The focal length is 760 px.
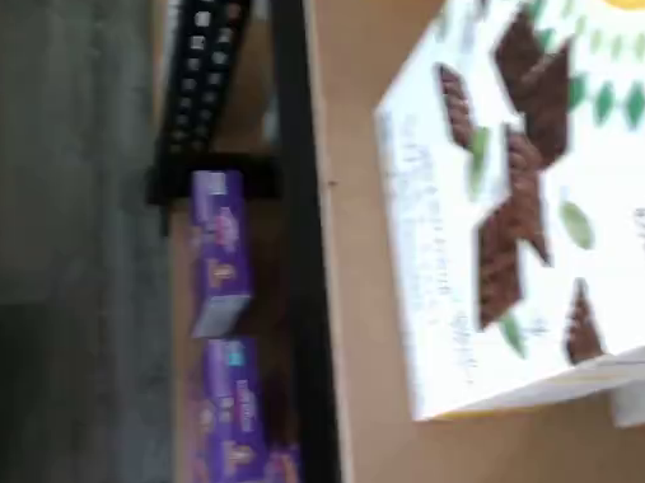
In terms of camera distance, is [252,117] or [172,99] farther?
[252,117]

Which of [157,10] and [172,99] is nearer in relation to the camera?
[172,99]

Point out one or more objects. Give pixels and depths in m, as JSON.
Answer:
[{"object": "taller white box", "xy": [559, 184], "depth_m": 0.210}]

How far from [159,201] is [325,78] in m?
0.720

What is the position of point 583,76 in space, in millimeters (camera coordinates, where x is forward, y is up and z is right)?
(200, 43, 68)

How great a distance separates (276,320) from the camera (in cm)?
98.3

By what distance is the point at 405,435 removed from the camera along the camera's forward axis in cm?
30.6

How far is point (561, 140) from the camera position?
0.209m

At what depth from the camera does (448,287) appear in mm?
275

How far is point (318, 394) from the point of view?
339 millimetres

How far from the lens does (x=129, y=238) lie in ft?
3.442

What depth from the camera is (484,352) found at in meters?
0.251

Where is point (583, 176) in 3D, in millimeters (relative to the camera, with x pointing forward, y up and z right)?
(200, 17, 68)

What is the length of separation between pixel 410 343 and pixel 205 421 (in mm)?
500

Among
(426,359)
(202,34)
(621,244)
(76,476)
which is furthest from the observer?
(76,476)

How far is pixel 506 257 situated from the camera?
0.773ft

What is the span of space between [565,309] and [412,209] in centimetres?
10.9

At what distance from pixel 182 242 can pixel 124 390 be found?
0.203 meters
